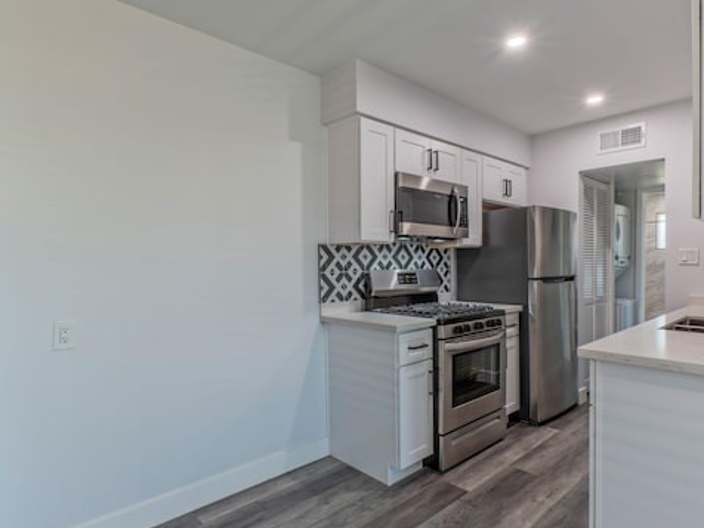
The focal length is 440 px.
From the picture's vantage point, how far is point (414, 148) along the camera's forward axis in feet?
10.1

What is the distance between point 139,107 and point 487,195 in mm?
2727

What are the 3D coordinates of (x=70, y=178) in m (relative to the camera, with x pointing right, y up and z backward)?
(-1.26, 0.39, -2.01)

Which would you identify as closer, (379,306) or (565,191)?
(379,306)

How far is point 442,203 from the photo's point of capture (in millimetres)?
3230

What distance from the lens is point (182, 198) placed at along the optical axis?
2.35m

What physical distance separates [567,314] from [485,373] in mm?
1058

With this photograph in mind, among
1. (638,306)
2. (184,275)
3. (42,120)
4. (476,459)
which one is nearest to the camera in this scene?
(42,120)

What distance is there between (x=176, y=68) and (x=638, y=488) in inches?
108

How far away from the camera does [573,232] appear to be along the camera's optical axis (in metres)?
3.68

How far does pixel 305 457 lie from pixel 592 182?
345cm

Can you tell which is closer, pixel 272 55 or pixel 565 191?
pixel 272 55

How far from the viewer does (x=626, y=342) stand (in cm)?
170

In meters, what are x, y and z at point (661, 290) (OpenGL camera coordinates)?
(3.96, -0.34, -5.51)

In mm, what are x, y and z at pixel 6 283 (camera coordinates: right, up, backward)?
(-1414, -77, -1856)

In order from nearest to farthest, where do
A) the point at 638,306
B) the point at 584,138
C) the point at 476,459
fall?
the point at 476,459, the point at 584,138, the point at 638,306

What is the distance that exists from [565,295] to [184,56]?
3.23 meters

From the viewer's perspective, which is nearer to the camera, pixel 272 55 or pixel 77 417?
pixel 77 417

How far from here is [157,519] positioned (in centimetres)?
225

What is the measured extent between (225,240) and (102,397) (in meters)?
0.96

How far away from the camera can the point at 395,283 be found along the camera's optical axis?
3369 mm

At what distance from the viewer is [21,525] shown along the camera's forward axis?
190 centimetres

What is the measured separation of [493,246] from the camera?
11.9ft
